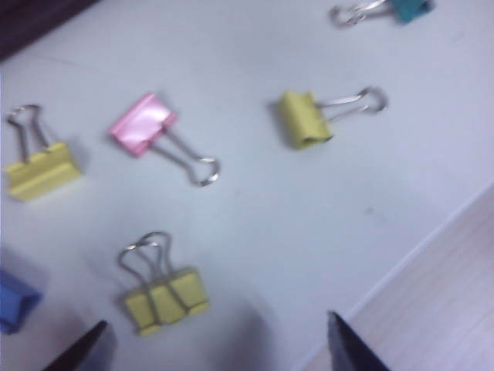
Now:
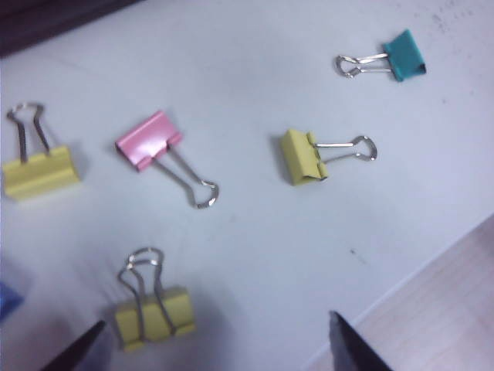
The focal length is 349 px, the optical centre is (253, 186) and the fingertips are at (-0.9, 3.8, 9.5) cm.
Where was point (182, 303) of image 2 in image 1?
[192, 283]
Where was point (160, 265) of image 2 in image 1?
[167, 247]
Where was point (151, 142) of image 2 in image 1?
[145, 126]
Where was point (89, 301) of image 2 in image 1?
[102, 290]
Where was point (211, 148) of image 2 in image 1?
[208, 123]
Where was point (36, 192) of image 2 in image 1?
[40, 191]
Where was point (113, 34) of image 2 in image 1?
[99, 25]
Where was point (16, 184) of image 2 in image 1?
[20, 184]
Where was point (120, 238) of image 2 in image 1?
[125, 226]
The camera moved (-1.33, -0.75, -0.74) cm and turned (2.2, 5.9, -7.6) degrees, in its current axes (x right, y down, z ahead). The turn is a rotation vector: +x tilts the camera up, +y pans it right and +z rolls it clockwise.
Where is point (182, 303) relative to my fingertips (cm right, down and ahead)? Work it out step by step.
In image 1: (192, 283)
Lens distortion: small
Without the rotation = (192, 283) rotated by (-2.2, -5.9, 7.6) degrees = (140, 289)
Shift in x = 140 - 182 = -42 px
Pixels from centre = 140 - 253 = -113 px
Depth = (focal length * move right - pixels from centre * move ahead) / shift = (349 * (-1.33) - (-113) * (-0.74)) / (-42) = (-464.17 - 83.62) / (-42) = -547.79 / (-42) = 13.0 cm
Right of the camera = (x - centre x) * depth / focal length = (182 - 253) * 13.0 / 349 = -2.6 cm
Down from the camera = (y - centre y) * depth / focal length = (303 - 186) * 13.0 / 349 = 4.4 cm
Offset = (right, down, depth) - fingertips = (-2.6, 4.4, 13.0) - (-0.9, 3.8, 9.5) = (-1.7, 0.6, 3.5) cm
Between the fingers? no
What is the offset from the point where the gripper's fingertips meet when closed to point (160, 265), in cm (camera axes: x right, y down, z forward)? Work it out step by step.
In image 1: (167, 247)
Lens distortion: small
Without the rotation = (167, 247) rotated by (-2.2, -5.9, 7.6) degrees = (118, 248)
Shift in x = 118 - 160 = -42 px
Pixels from centre = 118 - 253 = -135 px
Depth = (focal length * move right - pixels from centre * move ahead) / shift = (349 * (-1.33) - (-135) * (-0.74)) / (-42) = (-464.17 - 99.9) / (-42) = -564.07 / (-42) = 13.4 cm
Right of the camera = (x - centre x) * depth / focal length = (160 - 253) * 13.4 / 349 = -3.6 cm
Down from the camera = (y - centre y) * depth / focal length = (265 - 186) * 13.4 / 349 = 3.0 cm
Offset = (right, down, depth) - fingertips = (-3.6, 3.0, 13.4) - (-0.9, 3.8, 9.5) = (-2.7, -0.8, 3.9) cm
Between the fingers? no
